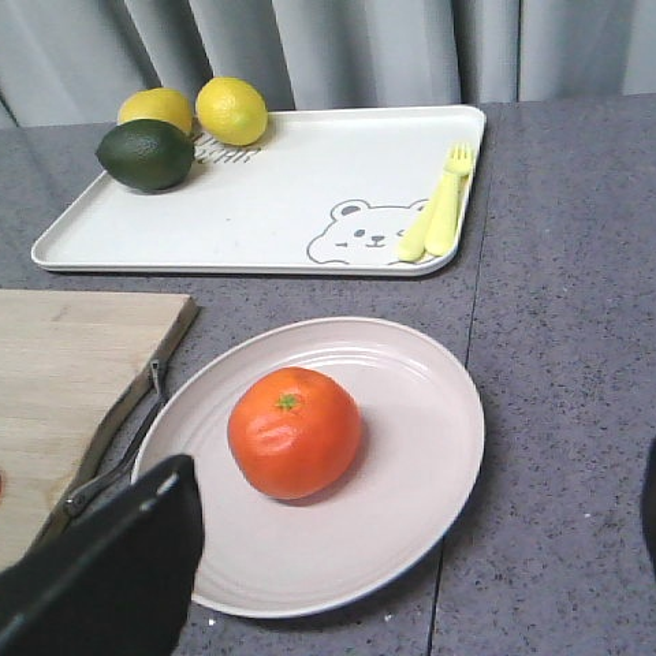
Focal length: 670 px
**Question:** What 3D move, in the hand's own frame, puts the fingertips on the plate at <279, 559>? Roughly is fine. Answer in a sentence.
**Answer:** Go 3 inches to the left, 7 inches down and 7 inches forward.

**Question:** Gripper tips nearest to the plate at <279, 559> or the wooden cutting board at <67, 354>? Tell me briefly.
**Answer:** Pretty sure it's the plate.

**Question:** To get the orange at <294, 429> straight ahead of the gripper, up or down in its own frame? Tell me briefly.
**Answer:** Move the gripper down.

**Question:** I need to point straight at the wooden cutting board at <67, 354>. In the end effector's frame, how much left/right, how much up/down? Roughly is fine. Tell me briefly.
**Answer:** You'd move 10 inches to the left and 5 inches down.

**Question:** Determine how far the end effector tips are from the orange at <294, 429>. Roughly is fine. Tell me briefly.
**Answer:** approx 10 inches

